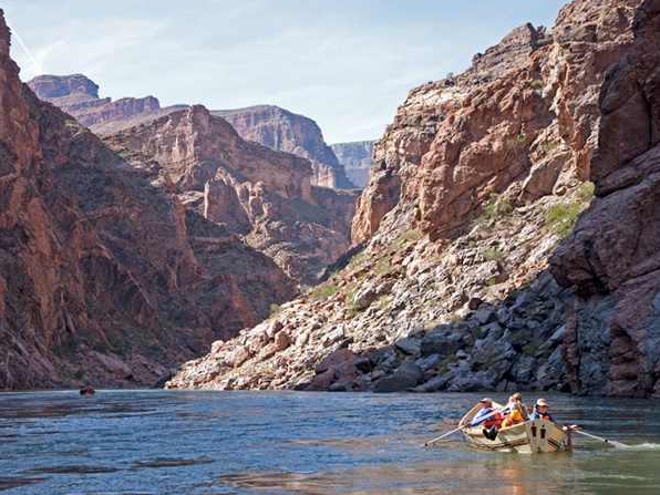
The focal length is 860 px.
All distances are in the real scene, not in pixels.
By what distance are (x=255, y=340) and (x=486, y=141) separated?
26.6 m

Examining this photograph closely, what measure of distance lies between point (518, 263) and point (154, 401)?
26.5 meters

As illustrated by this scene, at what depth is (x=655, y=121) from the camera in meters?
41.8

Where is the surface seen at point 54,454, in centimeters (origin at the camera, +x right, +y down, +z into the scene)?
(-756, 569, 2358)

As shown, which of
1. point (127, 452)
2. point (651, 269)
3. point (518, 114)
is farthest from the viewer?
point (518, 114)

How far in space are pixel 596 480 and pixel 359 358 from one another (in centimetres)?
4297

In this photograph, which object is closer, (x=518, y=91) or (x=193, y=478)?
(x=193, y=478)

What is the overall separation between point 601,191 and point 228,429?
75.0ft

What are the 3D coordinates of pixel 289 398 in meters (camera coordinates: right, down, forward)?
(-2.39, 8.88, 51.04)

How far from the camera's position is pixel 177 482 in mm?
18172

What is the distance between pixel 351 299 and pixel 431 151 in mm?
14713

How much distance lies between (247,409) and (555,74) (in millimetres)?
38456

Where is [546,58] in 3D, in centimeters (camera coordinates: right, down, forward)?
(1748, -1530, 7022)

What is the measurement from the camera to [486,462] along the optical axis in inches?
832

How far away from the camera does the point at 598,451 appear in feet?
71.8

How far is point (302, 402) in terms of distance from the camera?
4631cm

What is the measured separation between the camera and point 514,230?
63965mm

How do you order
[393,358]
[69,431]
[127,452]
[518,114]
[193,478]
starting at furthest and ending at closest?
1. [518,114]
2. [393,358]
3. [69,431]
4. [127,452]
5. [193,478]

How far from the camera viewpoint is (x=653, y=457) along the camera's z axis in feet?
65.7

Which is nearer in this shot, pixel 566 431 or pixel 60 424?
pixel 566 431

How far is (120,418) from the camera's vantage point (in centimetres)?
3902

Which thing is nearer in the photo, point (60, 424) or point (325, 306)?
point (60, 424)

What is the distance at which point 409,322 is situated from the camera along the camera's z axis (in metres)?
62.7
